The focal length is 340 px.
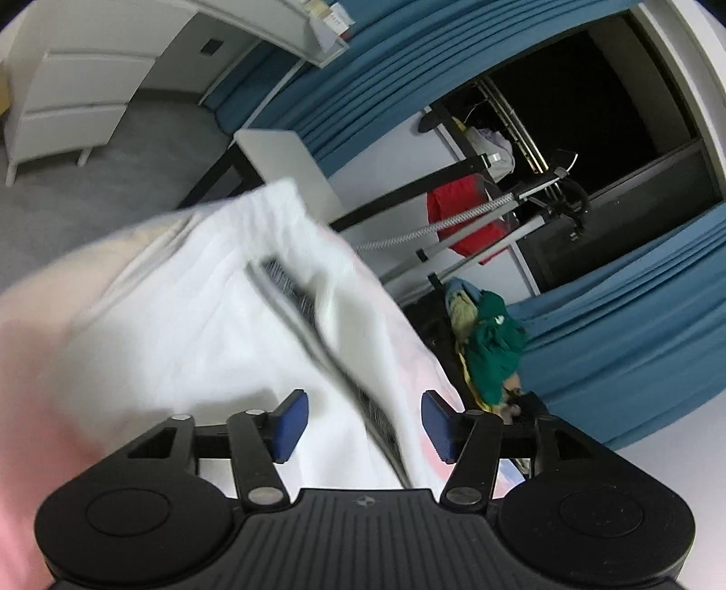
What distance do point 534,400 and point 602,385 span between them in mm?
627

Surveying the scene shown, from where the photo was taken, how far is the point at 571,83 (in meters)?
1.338

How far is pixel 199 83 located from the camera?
1.284 m

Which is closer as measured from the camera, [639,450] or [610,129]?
[610,129]

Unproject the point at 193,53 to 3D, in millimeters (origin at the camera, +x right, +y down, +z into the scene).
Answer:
(-786, -1202, 1038)

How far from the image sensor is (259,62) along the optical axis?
1333 millimetres

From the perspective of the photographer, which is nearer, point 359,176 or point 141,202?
point 141,202

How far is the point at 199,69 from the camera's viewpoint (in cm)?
118.0

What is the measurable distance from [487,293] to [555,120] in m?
1.126

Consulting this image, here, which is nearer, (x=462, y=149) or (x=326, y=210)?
(x=326, y=210)

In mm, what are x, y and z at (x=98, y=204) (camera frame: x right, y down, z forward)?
(-845, -357, 780)

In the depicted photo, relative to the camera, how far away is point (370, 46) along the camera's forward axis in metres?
1.273

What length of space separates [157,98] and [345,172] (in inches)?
42.26

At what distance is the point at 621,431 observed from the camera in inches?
75.20

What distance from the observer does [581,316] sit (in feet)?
5.522

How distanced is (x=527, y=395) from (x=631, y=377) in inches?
33.79

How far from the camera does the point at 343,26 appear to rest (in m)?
1.105
